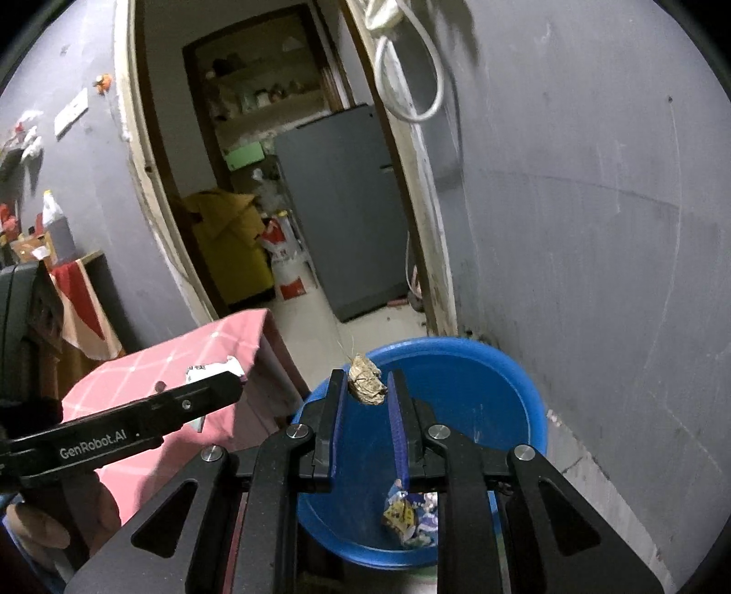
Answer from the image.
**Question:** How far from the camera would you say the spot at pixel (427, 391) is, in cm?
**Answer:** Its depth is about 37.5 cm.

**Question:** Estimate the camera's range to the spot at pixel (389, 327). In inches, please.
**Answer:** 45.5 in.

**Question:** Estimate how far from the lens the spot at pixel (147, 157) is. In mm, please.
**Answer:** Looks like 521 mm.

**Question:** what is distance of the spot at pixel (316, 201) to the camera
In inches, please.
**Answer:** That's 39.4 in.

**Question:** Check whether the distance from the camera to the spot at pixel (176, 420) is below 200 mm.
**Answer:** Yes.

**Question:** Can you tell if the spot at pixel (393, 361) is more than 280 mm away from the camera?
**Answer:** Yes.

